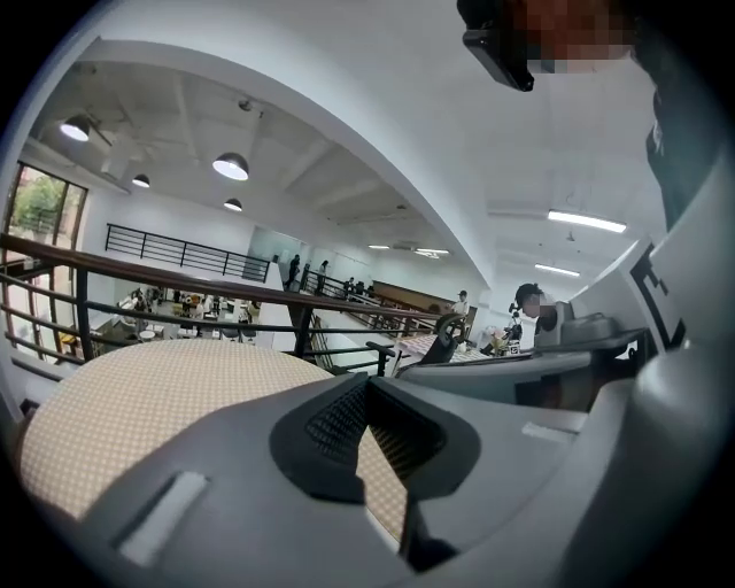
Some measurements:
When the surface at (278, 193) and the surface at (424, 357) are compared by distance to the camera, the closer is the surface at (424, 357).
In the real scene, the surface at (349, 249) and the surface at (278, 193) are separated by 4.09 m, point to point.
The segment joining the surface at (481, 252) and the surface at (477, 304) has a length of 2.83 m.
The surface at (481, 252) is at a depth of 3.80 m.
